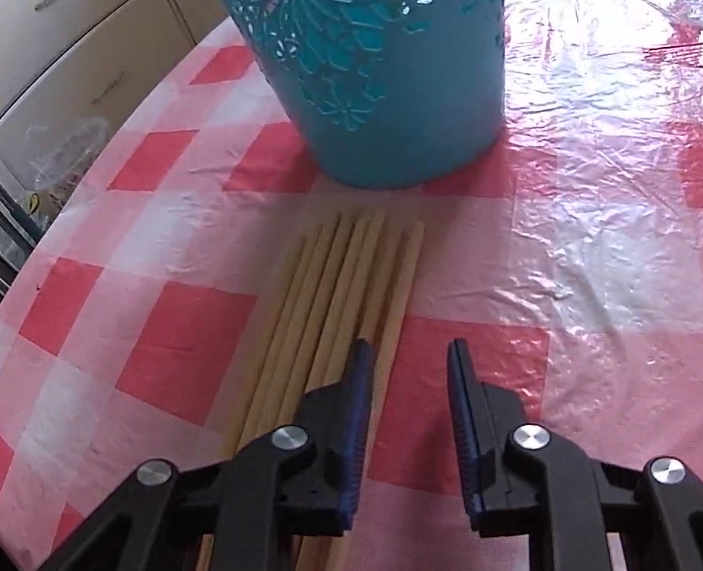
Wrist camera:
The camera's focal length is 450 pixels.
Input: Guess how far the surface at <148, 221> is from the lens.
Output: 0.227 m
Input: In terms of distance from the camera, does the surface at <350, 542> exceed the surface at <417, 351>?
Output: No
Input: Is the surface at <507, 197> less than 0.1 m away from where the picture was taken?
Output: No
